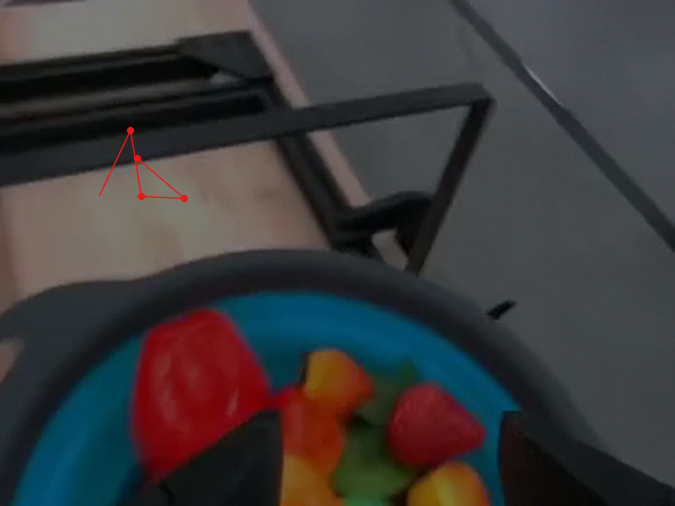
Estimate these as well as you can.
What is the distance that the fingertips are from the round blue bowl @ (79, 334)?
I estimate 13.1 cm.

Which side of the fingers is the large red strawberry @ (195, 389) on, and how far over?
5.8 cm to the left, more or less.

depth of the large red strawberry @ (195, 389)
It's 20.3 cm away.

